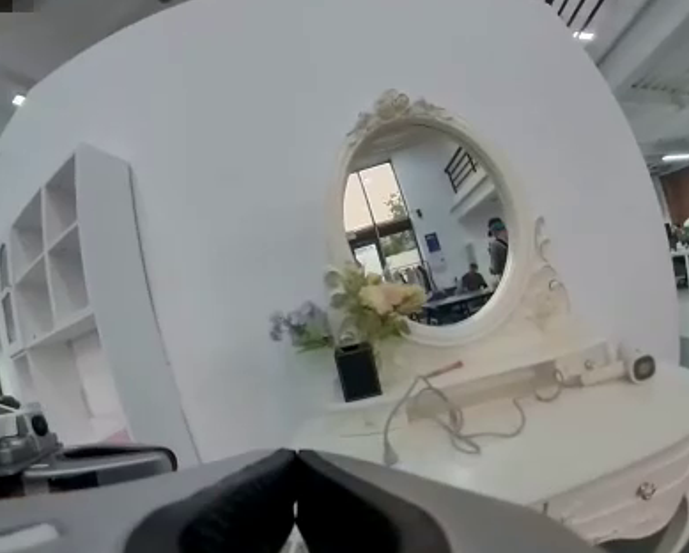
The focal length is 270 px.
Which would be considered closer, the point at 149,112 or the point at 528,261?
the point at 528,261

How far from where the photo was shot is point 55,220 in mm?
717

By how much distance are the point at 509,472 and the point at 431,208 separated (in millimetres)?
658

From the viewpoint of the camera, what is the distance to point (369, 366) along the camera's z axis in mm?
603

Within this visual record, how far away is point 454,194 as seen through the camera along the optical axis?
30.19 inches

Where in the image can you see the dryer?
(610, 369)

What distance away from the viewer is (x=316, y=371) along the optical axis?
77.1 cm

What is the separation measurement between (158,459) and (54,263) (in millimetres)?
1155

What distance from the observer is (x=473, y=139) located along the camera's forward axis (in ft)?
2.390

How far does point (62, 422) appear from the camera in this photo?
0.726m

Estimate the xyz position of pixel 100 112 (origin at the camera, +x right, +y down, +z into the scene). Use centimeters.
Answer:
(-124.1, -95.2, 99.0)

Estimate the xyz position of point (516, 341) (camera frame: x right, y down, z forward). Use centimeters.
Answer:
(48.2, 16.4, 68.8)

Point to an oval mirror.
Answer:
(418, 229)

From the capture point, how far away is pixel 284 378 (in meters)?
0.784

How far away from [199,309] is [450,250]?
82.8 centimetres

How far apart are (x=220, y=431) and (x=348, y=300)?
2.271ft

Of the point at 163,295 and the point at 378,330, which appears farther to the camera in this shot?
the point at 163,295

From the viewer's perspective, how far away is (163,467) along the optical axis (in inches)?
4.90
